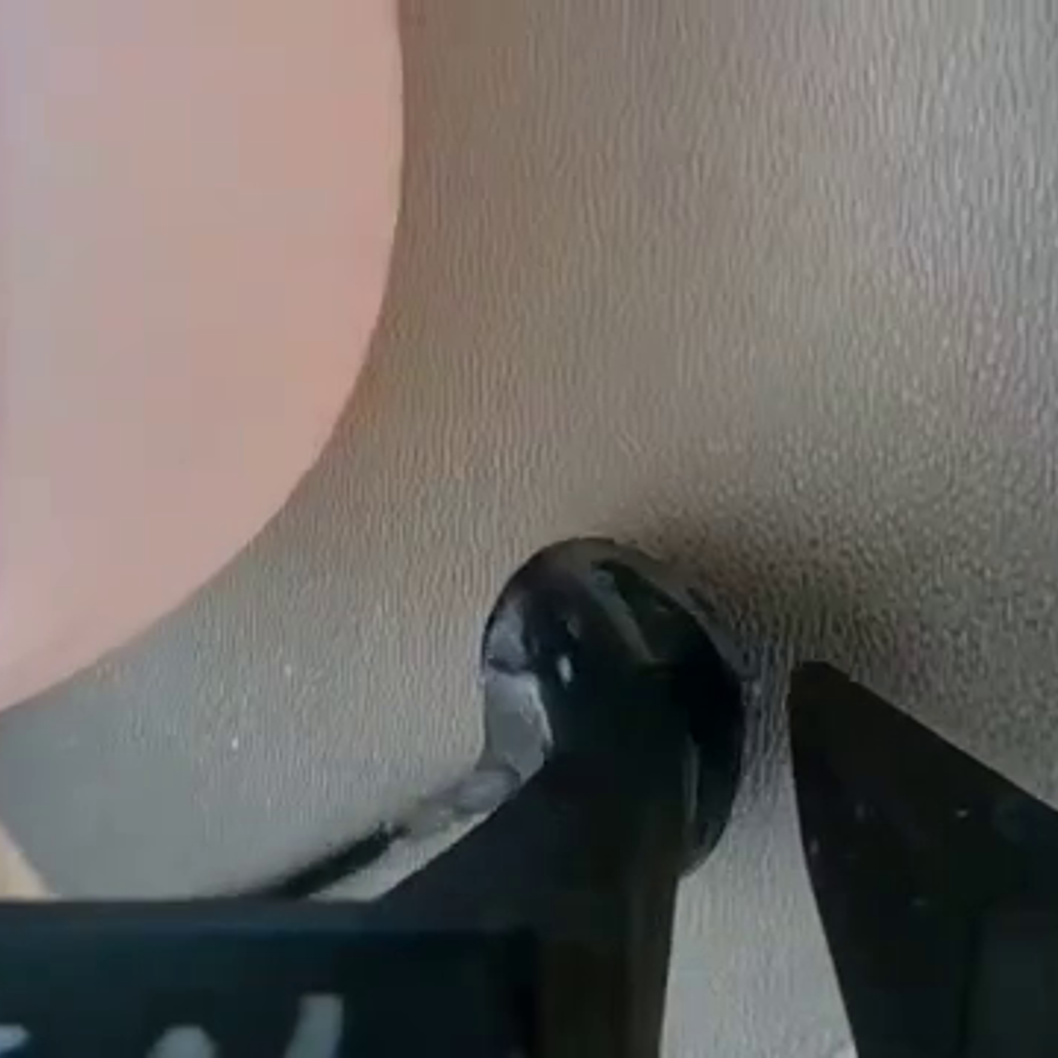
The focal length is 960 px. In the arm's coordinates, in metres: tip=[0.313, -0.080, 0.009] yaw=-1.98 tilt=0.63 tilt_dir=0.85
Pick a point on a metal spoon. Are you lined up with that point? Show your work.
Metal spoon: at (580, 645)
Going straight down, the gripper lands at: (748, 697)
Offset right in the picture ≈ -0.016 m
Offset up in the picture ≈ 0.006 m
Picture right, in the arm's axes = (cos(yaw), sin(yaw)) = (cos(-1.98), sin(-1.98)) = (-0.398, -0.917)
Picture up, in the arm's axes = (-sin(yaw), cos(yaw)) = (0.917, -0.398)
Move = offset right × picture right + offset up × picture up = -0.016 × (-0.398, -0.917) + 0.006 × (0.917, -0.398) = (0.012, 0.012) m
Goal = tip + move = (0.313, -0.080) + (0.012, 0.012) = (0.325, -0.068) m
Distance to move = √(0.012² + 0.012²) = 0.017 m
Lined up (within 0.02 m)? 0.017 < 0.02, so yes
